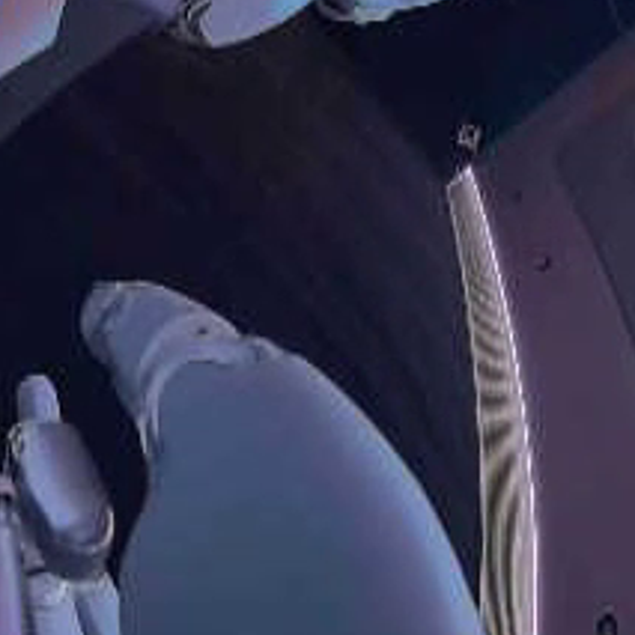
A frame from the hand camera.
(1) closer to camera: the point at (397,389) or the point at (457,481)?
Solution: The point at (397,389).
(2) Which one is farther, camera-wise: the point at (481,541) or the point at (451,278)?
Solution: The point at (451,278).
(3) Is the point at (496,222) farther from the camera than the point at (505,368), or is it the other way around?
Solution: The point at (496,222).
